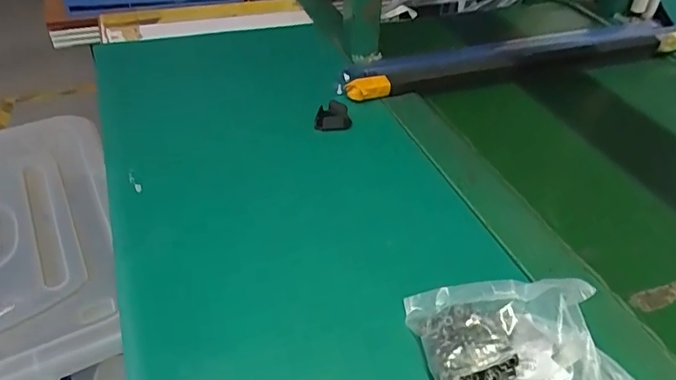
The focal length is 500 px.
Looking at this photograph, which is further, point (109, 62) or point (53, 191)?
point (53, 191)

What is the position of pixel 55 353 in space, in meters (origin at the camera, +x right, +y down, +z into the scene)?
(-0.402, 0.232, 0.714)

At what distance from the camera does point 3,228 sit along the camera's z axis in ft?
2.893

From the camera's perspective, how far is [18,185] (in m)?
0.977

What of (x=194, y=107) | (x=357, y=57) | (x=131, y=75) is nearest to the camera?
(x=357, y=57)

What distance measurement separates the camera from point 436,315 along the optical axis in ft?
1.165

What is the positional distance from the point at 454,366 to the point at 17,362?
653mm

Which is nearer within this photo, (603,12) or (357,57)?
(357,57)

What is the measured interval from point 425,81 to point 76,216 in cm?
69.1

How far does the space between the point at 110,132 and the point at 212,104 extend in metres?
0.199

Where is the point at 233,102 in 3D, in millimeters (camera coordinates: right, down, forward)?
(-185, -155, 887)

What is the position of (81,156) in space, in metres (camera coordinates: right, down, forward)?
(-0.525, -0.069, 1.028)

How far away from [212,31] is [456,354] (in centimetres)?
56.4

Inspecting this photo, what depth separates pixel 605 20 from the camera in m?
0.811

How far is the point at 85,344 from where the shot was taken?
0.726 m

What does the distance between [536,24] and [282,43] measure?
517 millimetres

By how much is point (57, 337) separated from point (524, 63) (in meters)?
0.759

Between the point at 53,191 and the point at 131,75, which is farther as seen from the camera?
the point at 53,191

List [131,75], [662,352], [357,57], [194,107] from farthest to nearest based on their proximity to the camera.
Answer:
1. [194,107]
2. [131,75]
3. [357,57]
4. [662,352]

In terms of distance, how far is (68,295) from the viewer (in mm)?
796

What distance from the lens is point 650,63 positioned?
71.8cm

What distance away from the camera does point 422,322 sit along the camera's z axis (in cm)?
36.0

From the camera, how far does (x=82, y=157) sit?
3.377 feet
